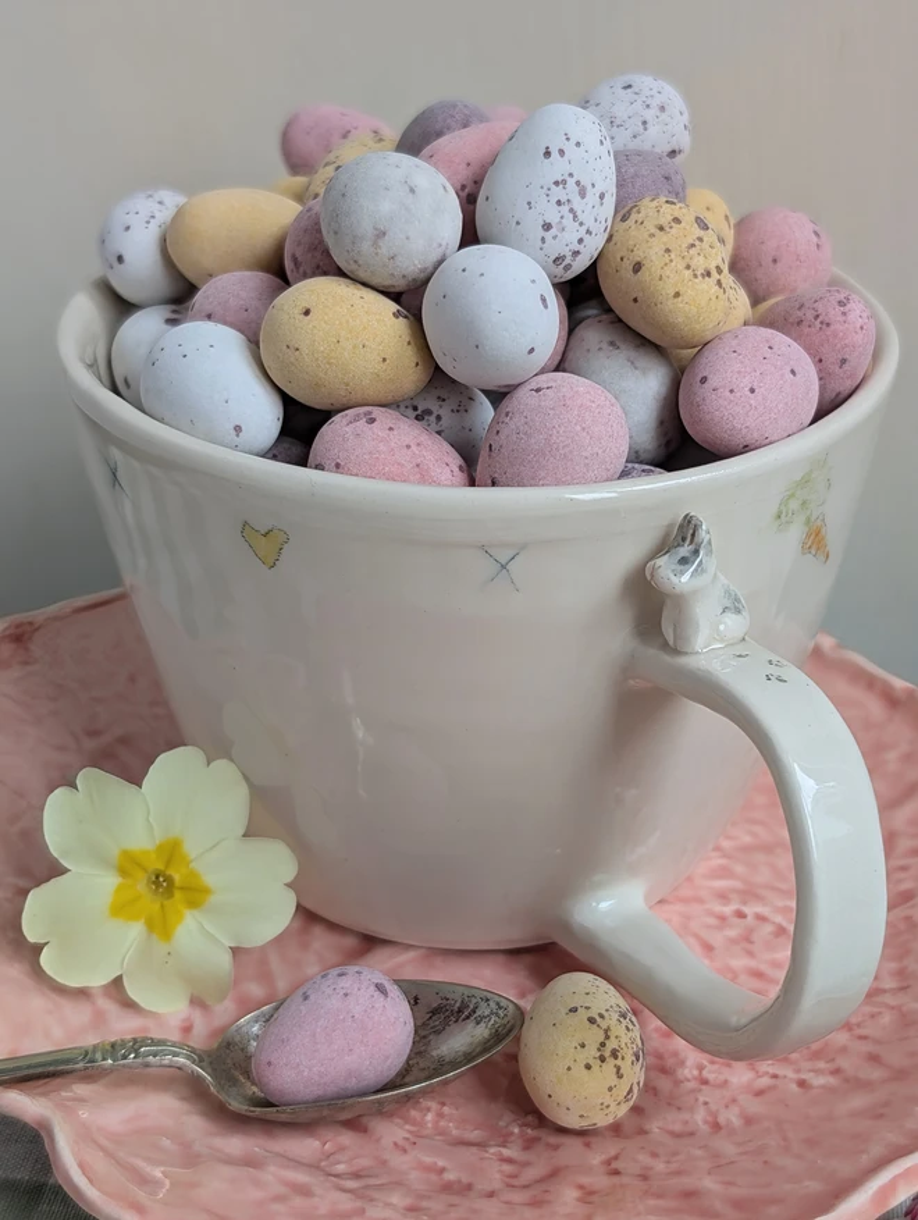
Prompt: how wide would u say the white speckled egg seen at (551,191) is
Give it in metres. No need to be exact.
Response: Roughly 0.02 m.

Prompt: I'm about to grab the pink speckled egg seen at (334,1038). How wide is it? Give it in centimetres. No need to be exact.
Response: About 2 cm across.

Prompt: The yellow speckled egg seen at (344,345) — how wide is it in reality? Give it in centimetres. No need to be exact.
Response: I'd say 2 cm.

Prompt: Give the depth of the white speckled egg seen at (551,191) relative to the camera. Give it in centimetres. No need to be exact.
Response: Looks like 24 cm.

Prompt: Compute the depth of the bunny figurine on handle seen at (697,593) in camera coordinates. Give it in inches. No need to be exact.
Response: The bunny figurine on handle seen at (697,593) sits about 9 in away.

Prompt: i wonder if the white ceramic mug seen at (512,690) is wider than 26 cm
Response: no

